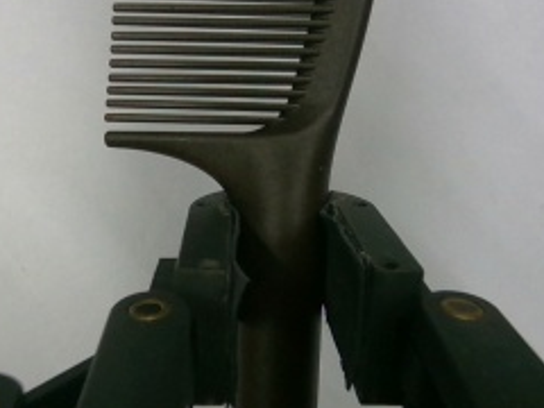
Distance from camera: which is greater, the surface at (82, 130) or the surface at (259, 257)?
The surface at (82, 130) is further away.
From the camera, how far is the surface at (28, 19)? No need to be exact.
0.16 metres or so.
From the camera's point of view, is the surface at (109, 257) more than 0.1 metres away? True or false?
true
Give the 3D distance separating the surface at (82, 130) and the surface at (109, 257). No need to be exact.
That's roughly 0.04 metres.
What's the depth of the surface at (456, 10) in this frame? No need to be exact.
0.18 metres.
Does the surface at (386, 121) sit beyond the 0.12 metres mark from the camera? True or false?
true
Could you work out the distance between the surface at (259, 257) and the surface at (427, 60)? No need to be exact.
Straight line: 0.13 metres.
